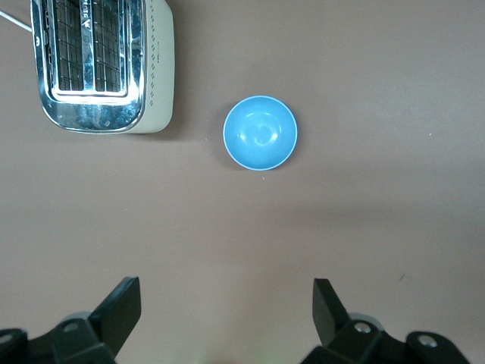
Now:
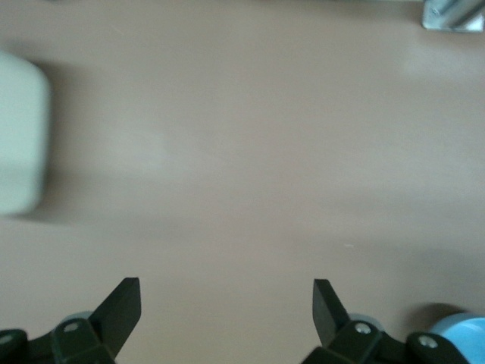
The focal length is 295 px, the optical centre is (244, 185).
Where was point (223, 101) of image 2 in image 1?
[327, 21]
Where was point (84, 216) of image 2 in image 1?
[211, 130]
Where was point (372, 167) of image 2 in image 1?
[449, 69]
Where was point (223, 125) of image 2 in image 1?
[328, 42]
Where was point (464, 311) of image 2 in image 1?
out of view
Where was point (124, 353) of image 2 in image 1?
[253, 238]
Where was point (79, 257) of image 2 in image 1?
[209, 166]
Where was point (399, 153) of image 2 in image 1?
[472, 55]
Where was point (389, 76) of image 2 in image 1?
out of view
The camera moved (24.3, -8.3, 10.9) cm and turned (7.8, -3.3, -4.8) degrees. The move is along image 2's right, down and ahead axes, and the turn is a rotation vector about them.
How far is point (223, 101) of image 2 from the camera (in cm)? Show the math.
In image 1: (327, 21)
Lens distortion: small
Without the rotation = (327, 21) rotated by (-7.8, 3.3, 4.8) degrees = (351, 75)
Parallax in x = 351 - 223 = 128 px
Pixels from centre = 351 - 244 = 107 px
Depth = (focal length * move right - pixels from centre * move ahead) / parallax = (295 * 24.3 - 107 * 10.9) / 128 = (7168.5 - 1166.3) / 128 = 6002.2 / 128 = 46.9 cm
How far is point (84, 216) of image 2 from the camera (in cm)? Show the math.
In image 1: (211, 130)
Lens distortion: small
Without the rotation = (211, 130) rotated by (-7.8, 3.3, 4.8) degrees = (231, 169)
Parallax in x = 231 - 84 = 147 px
Pixels from centre = 231 - 244 = -13 px
Depth = (focal length * move right - pixels from centre * move ahead) / parallax = (295 * 24.3 - (-13) * 10.9) / 147 = (7168.5 - (-141.7)) / 147 = 7310.2 / 147 = 49.7 cm
